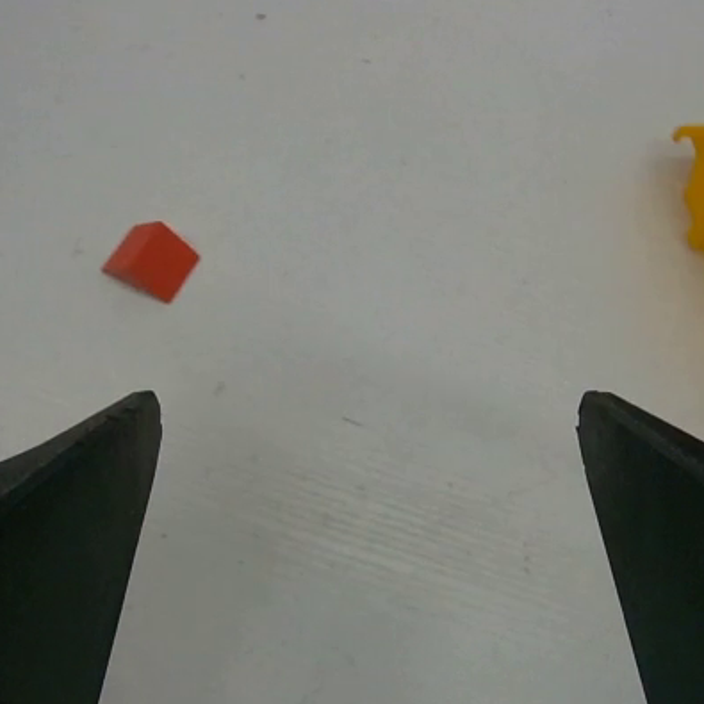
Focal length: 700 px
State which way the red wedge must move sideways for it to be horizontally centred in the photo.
Right
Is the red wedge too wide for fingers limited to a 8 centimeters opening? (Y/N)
N
